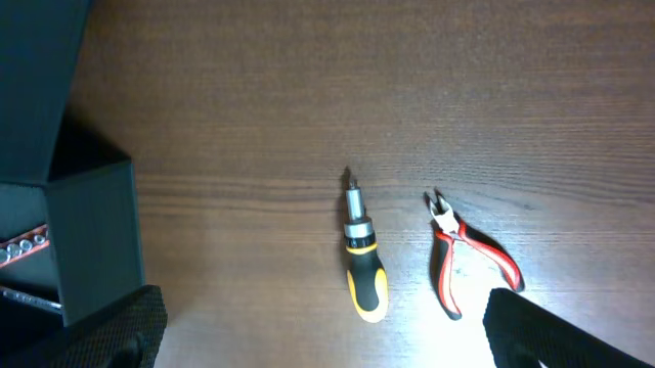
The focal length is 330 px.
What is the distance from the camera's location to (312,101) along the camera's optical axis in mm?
247

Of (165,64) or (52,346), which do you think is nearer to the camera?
(52,346)

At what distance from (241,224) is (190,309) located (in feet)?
0.329

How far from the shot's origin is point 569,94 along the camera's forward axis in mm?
237

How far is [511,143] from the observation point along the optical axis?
24.8cm

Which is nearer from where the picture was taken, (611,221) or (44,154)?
(44,154)

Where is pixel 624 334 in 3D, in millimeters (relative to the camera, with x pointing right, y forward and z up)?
(263, 289, -133)

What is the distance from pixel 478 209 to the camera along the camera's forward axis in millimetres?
264

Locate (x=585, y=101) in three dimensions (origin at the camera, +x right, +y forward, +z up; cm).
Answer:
(18.9, 23.8, 5.9)

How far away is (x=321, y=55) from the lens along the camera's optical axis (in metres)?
0.238

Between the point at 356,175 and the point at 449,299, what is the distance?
129 mm

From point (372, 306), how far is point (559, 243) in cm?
16.2

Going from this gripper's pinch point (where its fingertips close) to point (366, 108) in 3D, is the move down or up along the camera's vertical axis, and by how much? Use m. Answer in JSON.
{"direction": "up", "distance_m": 0.090}

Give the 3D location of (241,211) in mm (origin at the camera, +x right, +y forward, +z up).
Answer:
(-69, 273, -23)

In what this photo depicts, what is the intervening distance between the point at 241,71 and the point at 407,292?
0.743 ft

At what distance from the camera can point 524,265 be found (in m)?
0.275

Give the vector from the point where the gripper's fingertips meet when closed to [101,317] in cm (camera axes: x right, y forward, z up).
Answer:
(-4.9, -2.3, 0.5)

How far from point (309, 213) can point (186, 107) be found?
125 mm

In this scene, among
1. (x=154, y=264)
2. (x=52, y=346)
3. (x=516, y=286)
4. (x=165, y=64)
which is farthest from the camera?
(x=154, y=264)

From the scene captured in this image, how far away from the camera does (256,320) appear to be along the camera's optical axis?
302 mm

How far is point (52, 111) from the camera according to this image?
0.192 metres

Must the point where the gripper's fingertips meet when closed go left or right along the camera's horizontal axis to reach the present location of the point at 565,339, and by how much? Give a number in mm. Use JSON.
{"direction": "right", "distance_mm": 48}

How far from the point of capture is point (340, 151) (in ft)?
0.840

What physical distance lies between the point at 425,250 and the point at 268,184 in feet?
0.459

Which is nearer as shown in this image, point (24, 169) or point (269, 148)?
point (24, 169)

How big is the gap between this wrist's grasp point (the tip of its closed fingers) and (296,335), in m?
0.237

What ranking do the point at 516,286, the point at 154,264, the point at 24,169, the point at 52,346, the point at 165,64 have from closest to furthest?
1. the point at 52,346
2. the point at 24,169
3. the point at 165,64
4. the point at 516,286
5. the point at 154,264
